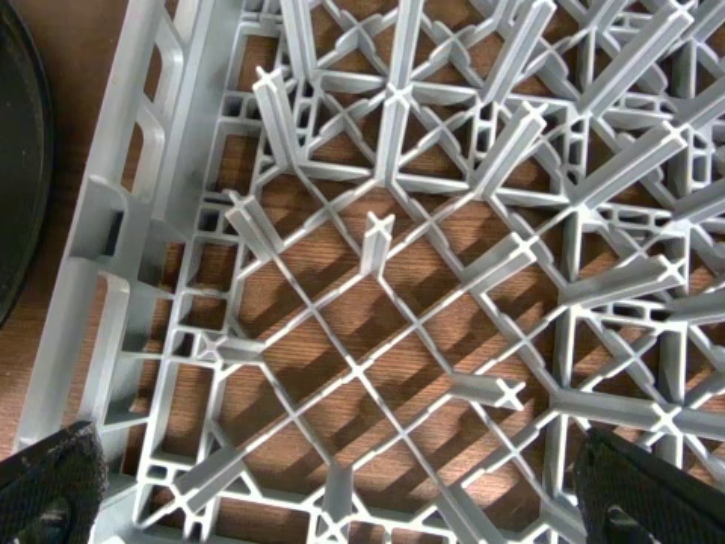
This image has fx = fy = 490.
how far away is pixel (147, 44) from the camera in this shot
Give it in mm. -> 191 mm
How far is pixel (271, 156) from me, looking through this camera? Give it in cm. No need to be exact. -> 27 cm
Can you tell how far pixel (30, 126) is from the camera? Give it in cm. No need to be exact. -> 28 cm
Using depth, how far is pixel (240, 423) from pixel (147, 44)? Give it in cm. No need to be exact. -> 19 cm
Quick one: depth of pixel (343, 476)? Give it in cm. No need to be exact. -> 22 cm
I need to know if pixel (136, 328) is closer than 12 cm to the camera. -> no
